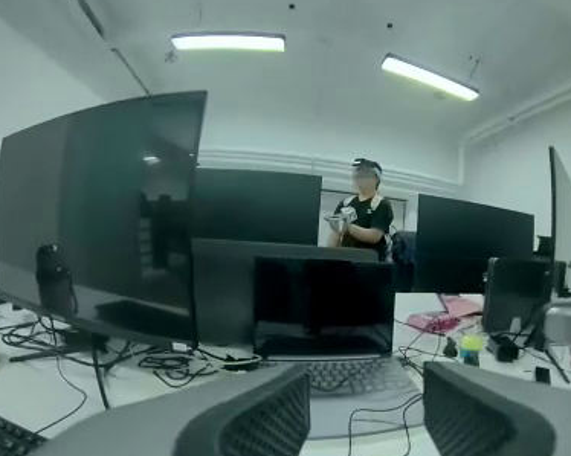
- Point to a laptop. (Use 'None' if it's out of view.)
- [329, 316]
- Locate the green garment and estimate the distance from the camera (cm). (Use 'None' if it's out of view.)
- None
